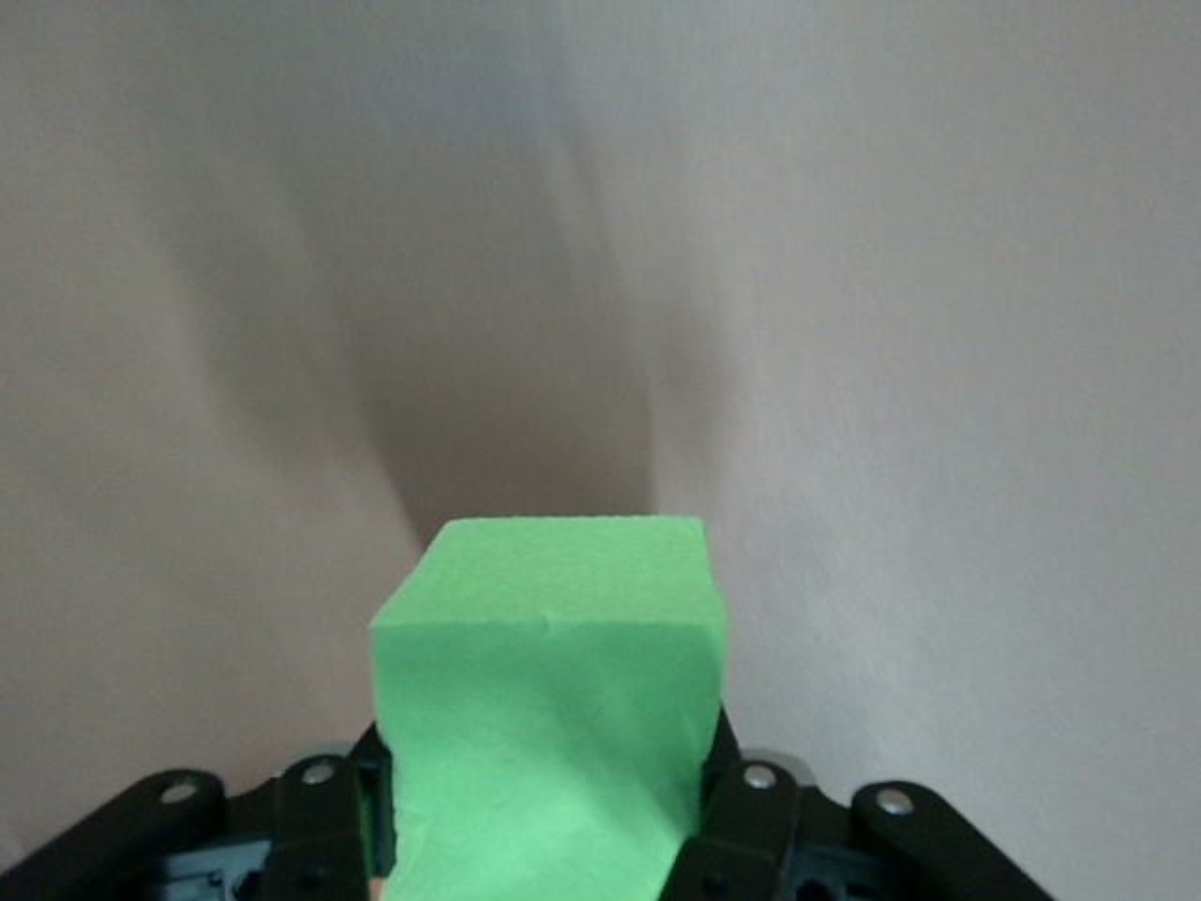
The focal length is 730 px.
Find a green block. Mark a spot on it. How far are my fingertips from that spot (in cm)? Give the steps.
Where the fingertips would meet: pixel (560, 733), depth ~ 16.4 cm
Green block: pixel (548, 648), depth ~ 11.7 cm
Forward = object depth - fingertip depth = 11.7 - 16.4 = -4.7 cm
Right of the fingertips ~ 0.1 cm
Down from the fingertips ~ -3.2 cm
Straight-line distance = sqrt(forward**2 + right**2 + down**2) = sqrt((-4.7)**2 + 0.1**2 + (-3.2)**2) = 5.7 cm
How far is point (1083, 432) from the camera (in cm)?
19.5
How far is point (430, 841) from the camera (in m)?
0.124
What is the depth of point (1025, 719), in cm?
21.8
